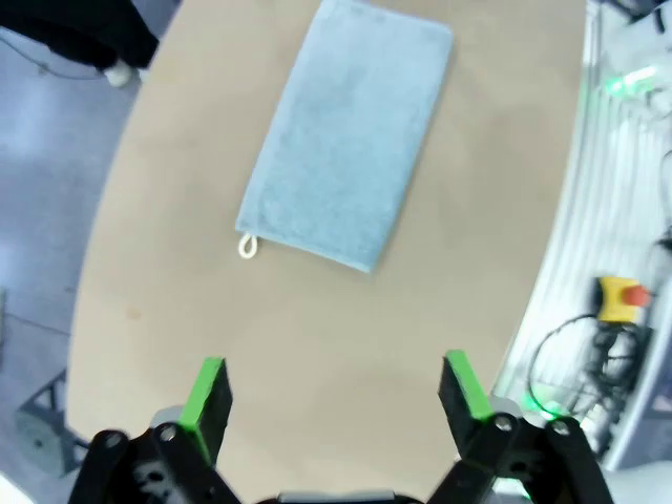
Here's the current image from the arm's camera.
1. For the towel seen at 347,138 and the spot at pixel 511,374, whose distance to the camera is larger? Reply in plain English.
The spot at pixel 511,374, by depth.
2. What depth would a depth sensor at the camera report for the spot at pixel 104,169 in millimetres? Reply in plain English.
Somewhere near 1330 millimetres.
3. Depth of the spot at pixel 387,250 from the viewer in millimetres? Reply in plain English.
Approximately 463 millimetres.
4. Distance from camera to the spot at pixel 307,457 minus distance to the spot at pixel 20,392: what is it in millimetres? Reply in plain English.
Approximately -915 millimetres.
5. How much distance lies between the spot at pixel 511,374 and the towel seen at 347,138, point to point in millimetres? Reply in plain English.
Looks like 493 millimetres.
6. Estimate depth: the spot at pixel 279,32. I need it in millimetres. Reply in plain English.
Looks like 443 millimetres.
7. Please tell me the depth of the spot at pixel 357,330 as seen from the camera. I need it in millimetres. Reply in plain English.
It's about 470 millimetres away.
